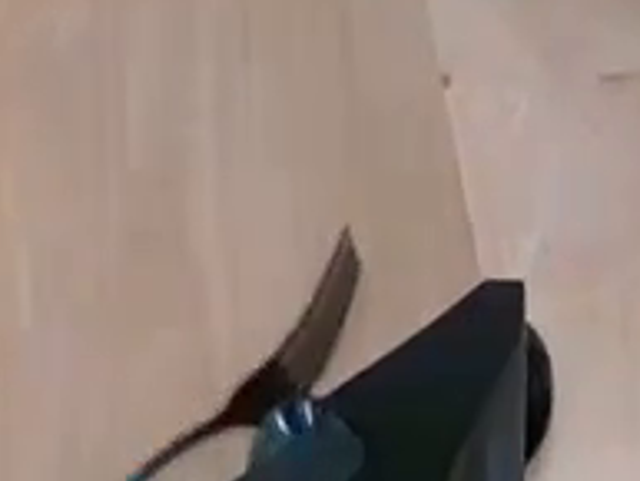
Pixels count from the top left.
### Please tell me the depth of point column 605, row 131 as seen from the camera. Answer in centimetres. Digits only.
30.7

### Please tell me the depth of point column 628, row 18 as seen from the camera. Answer in centimetres. Digits only.
32.8

### Please tell me the depth of point column 230, row 28 as seen from the camera. Answer in centimetres. Digits only.
34.7

